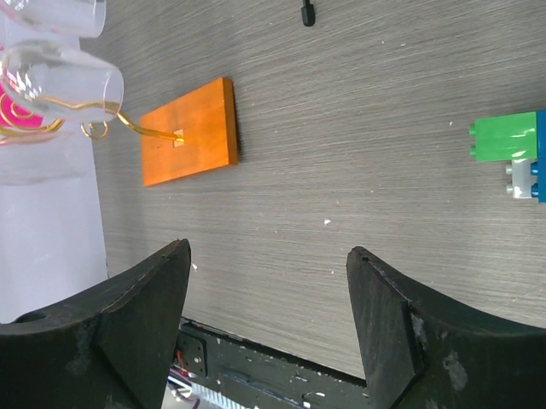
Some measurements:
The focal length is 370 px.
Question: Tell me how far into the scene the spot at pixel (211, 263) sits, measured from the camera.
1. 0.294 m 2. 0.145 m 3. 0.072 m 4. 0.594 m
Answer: 4.

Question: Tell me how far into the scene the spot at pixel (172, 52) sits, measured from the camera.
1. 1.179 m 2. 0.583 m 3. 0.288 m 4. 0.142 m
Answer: 2.

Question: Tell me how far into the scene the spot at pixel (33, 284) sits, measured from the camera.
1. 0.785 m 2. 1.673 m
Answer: 1.

